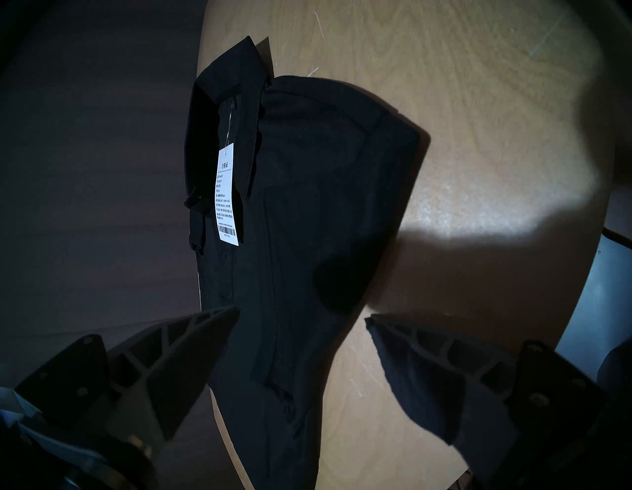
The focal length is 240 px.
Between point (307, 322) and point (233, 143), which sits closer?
point (307, 322)

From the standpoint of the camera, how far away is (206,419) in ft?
4.685

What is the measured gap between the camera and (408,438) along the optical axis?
10.2cm

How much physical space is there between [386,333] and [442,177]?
0.060m

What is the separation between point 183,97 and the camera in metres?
0.846

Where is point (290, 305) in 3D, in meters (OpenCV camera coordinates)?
(-0.015, 0.044, 0.168)

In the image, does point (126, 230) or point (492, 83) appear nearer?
point (492, 83)

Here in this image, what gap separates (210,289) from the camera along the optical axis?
418mm

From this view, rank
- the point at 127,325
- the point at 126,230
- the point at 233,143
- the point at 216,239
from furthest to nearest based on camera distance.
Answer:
1. the point at 127,325
2. the point at 126,230
3. the point at 216,239
4. the point at 233,143

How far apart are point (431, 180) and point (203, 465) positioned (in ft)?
8.208

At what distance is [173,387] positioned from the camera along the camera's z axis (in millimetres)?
66

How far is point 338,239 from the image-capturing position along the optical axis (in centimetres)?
12.2

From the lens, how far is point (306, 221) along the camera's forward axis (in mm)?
146

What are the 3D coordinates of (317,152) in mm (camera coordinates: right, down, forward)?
(3, -51, 133)

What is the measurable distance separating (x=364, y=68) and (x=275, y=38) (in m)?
0.117

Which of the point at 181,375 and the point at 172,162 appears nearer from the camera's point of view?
the point at 181,375

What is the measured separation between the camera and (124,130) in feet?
2.544

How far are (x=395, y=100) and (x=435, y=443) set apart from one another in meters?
0.151

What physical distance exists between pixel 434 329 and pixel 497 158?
60 mm

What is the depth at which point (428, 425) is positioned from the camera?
66 mm

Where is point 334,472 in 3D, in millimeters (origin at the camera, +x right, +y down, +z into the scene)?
(17, 180, 159)

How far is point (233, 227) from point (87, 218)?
976mm

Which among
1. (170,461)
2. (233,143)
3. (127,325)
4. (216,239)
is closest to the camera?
(233,143)
